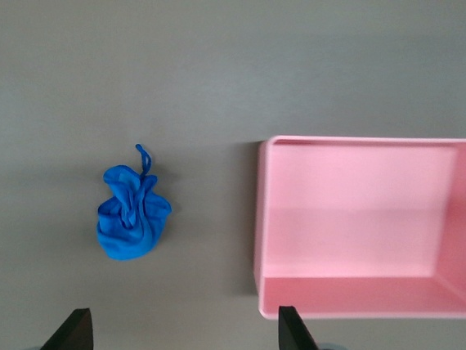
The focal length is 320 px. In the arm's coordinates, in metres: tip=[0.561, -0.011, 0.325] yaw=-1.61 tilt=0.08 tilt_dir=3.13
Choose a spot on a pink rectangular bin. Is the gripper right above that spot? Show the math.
Pink rectangular bin: at (361, 224)
Going straight down, the gripper lands at: (196, 194)
Error right in the picture: about 0.260 m
Error up in the picture: about -0.053 m
Picture right, in the arm's axes = (cos(yaw), sin(yaw)) = (cos(-1.61), sin(-1.61)) = (-0.039, -0.999)
Picture up, in the arm's axes = (-sin(yaw), cos(yaw)) = (0.999, -0.039)
Move = error right * picture right + error up * picture up = 0.260 * (-0.039, -0.999) + (-0.053) * (0.999, -0.039) = (-0.063, -0.258) m
Goal = tip + move = (0.561, -0.011) + (-0.063, -0.258) = (0.498, -0.269) m
Length of the move = sqrt((-0.063)^2 + (-0.258)^2) = 0.266 m
Lined up (within 0.02 m)? 0.266 >= 0.02, so no
